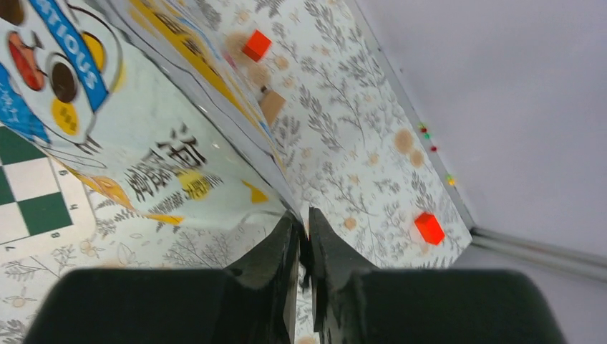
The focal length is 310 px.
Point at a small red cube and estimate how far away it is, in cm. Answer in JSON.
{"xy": [255, 46], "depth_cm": 37.6}
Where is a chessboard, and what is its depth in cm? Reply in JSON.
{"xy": [47, 216], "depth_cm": 31.7}
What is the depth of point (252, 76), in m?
0.400
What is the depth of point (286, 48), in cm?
41.7
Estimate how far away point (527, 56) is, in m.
0.342
